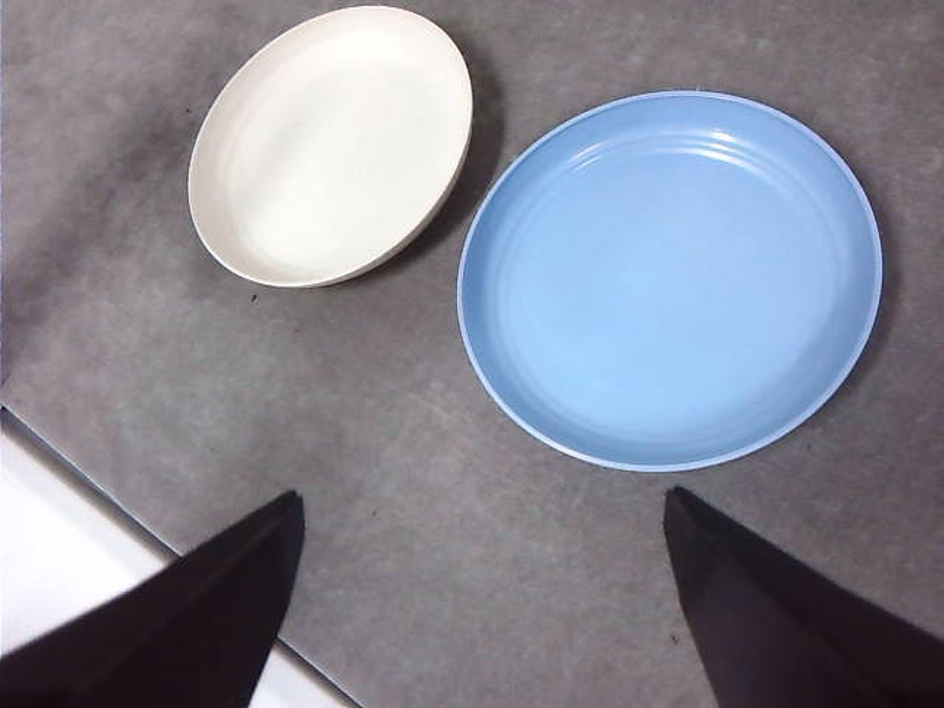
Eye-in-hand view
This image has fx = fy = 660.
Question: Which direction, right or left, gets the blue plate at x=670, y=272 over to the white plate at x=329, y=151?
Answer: left

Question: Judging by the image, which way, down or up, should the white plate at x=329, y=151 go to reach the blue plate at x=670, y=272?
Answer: down

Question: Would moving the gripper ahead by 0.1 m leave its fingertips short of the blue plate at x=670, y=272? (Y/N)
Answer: Y

